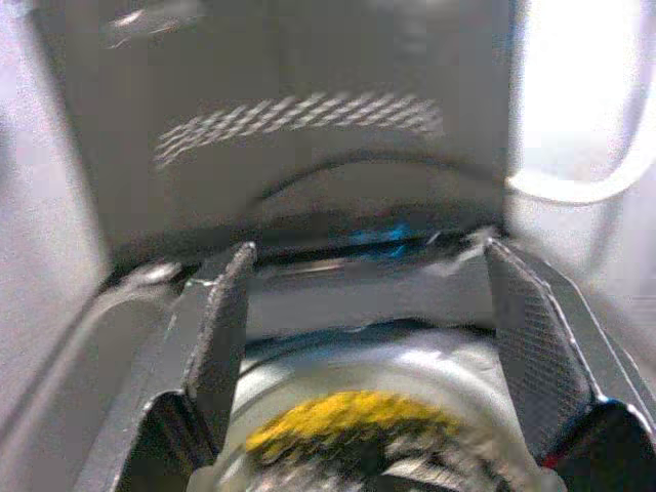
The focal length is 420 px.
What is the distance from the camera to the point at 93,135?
1.279ft

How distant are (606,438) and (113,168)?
434mm

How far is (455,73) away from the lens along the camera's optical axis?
0.38 meters

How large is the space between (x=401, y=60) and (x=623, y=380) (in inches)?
14.45

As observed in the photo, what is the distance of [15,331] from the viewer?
41.9 cm

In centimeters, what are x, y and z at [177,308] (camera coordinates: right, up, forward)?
(-2.9, -1.2, 7.9)

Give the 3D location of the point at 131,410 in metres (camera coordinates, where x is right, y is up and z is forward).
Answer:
(-0.030, -0.025, 0.062)

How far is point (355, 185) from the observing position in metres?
0.43

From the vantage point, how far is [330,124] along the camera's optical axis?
0.40m

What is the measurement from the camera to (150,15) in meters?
0.36

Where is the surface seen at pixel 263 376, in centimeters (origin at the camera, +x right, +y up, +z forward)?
(-7.5, -15.1, 48.1)

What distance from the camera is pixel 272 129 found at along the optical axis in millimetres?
396

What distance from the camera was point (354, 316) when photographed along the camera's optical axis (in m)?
0.45

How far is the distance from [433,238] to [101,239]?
1.143 ft

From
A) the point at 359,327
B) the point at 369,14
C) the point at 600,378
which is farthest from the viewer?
the point at 359,327

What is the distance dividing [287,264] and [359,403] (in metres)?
0.22

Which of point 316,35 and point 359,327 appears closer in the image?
point 316,35

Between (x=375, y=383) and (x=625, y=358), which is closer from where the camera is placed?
(x=625, y=358)

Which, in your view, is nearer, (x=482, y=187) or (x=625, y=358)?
(x=625, y=358)

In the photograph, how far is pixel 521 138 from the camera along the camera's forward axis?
0.41 m

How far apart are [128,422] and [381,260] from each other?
1.241ft

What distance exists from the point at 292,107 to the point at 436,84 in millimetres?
135

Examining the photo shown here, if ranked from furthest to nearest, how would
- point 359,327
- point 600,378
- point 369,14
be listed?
point 359,327
point 369,14
point 600,378
